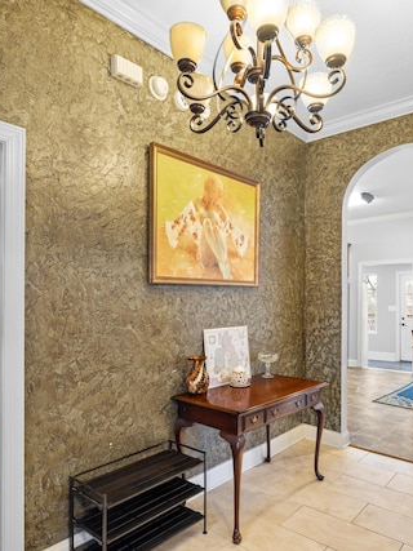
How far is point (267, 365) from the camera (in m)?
3.023
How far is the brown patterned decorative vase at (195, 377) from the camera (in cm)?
255.7
